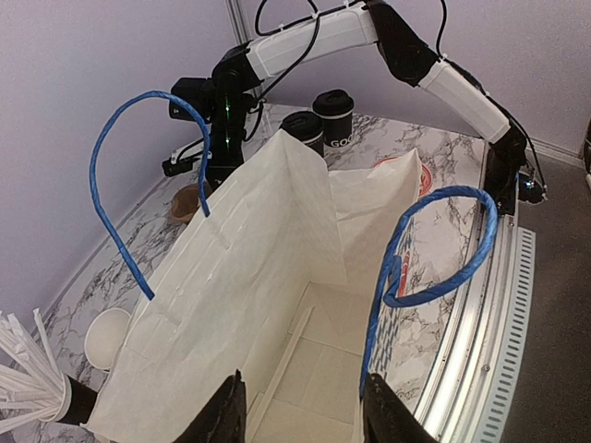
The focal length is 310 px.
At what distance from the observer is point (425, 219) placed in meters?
0.526

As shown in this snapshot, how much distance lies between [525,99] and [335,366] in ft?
2.355

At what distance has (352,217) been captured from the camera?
0.272 metres

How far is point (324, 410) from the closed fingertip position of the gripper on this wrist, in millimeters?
321

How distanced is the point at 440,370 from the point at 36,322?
525 millimetres

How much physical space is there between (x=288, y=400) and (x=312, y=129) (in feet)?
1.505

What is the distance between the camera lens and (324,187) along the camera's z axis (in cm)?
25.5

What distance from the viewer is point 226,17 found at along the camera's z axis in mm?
766

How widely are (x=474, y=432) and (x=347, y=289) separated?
11.01 inches

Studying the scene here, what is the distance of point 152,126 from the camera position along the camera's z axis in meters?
0.696

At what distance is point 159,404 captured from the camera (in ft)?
0.641

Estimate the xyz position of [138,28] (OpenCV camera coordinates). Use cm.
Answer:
(-37.7, -46.4, 55.4)

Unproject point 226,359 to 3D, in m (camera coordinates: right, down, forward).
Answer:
(-0.075, 0.133, 0.290)

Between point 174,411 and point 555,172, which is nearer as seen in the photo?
point 174,411

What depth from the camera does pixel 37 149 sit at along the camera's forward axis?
45.0 cm

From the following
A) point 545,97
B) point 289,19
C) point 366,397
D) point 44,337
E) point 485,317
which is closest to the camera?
point 366,397

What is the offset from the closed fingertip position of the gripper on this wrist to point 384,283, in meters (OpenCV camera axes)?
(0.033, -0.031, 0.028)

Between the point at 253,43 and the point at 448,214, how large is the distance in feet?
1.423

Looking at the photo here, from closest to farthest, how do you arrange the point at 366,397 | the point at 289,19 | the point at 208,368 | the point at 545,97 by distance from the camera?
1. the point at 366,397
2. the point at 208,368
3. the point at 545,97
4. the point at 289,19

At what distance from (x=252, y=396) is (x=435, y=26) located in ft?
2.667

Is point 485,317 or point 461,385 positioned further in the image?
point 485,317

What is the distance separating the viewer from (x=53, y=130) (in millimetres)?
469

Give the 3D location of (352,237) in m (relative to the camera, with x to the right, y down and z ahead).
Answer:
(0.049, 0.009, 0.298)

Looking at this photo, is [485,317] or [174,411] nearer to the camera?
[174,411]

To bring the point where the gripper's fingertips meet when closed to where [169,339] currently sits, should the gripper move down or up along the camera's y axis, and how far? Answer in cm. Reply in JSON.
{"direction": "down", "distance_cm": 2.8}

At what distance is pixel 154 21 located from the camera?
0.581 m

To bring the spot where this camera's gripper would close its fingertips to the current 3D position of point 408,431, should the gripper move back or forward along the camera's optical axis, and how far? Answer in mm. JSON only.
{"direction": "back", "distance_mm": 34}
